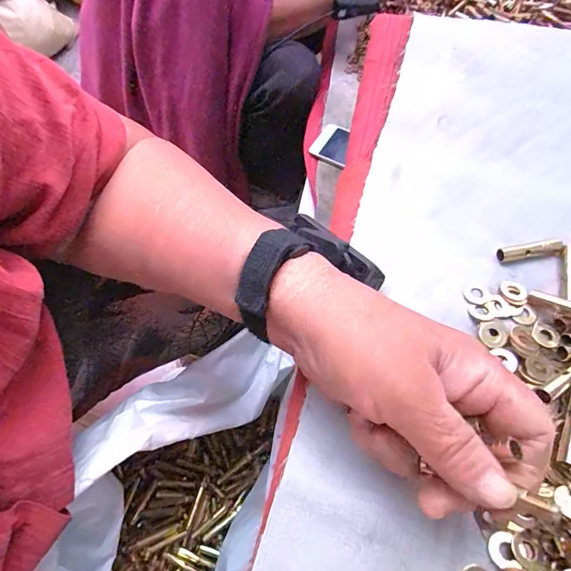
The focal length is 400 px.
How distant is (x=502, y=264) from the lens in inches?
11.04

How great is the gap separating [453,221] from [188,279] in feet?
0.662

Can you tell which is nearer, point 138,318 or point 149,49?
point 138,318

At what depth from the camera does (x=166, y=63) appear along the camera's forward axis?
0.715 meters

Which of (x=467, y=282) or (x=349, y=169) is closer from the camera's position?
(x=467, y=282)

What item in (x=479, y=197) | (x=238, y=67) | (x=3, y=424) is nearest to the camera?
(x=3, y=424)

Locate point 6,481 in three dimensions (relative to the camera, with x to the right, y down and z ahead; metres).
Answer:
(-0.157, 0.110, 0.227)

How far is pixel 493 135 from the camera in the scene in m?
0.336

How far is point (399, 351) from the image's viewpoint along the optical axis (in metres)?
0.171

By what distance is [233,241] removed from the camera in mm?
227

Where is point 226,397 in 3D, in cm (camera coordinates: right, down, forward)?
(-6.2, 11.8, 42.4)

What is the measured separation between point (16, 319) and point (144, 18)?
26.87 inches

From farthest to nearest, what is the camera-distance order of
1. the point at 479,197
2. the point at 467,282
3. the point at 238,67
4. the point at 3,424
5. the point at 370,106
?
the point at 238,67, the point at 370,106, the point at 479,197, the point at 467,282, the point at 3,424

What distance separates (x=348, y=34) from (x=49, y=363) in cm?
78.4

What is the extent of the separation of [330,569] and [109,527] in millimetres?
281

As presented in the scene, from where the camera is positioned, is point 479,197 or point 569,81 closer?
point 479,197

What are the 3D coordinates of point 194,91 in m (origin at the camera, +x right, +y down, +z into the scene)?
(-0.165, -0.351, 0.733)

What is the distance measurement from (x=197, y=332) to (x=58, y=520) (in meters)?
0.167

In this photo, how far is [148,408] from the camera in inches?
14.03

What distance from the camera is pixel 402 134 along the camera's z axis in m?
0.333

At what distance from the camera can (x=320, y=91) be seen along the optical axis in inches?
25.92

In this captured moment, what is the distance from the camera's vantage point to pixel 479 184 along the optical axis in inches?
12.63

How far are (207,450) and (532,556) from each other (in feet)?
1.358
